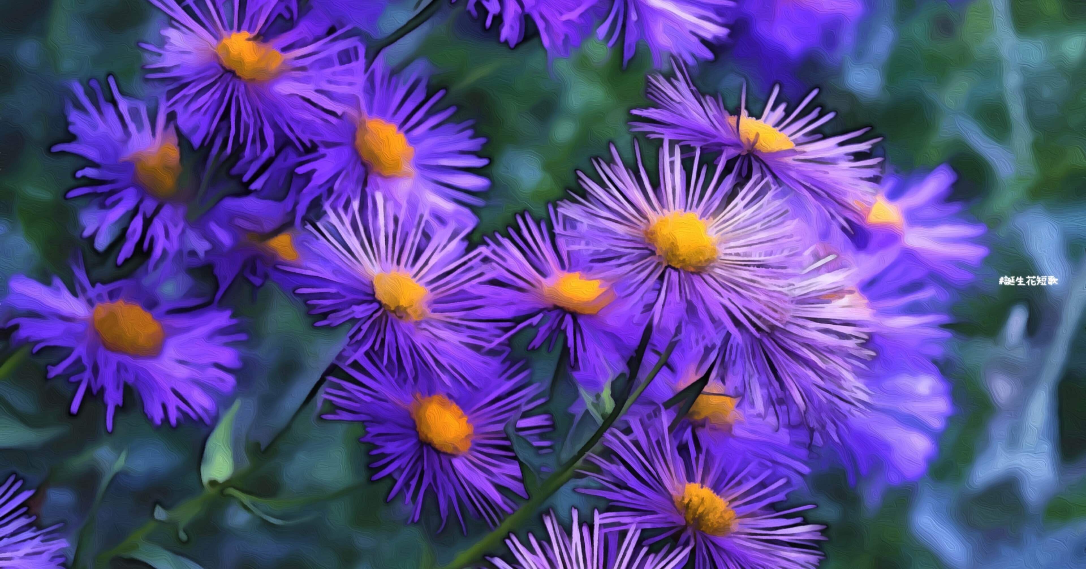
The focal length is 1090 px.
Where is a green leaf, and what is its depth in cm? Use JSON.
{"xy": [219, 450], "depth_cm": 19.8}
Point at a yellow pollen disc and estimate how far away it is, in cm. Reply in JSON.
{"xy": [683, 241], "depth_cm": 17.3}
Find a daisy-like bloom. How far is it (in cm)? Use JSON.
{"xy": [768, 142], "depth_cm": 19.3}
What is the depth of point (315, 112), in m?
0.19
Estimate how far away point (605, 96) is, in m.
0.23
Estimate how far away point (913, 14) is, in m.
0.23
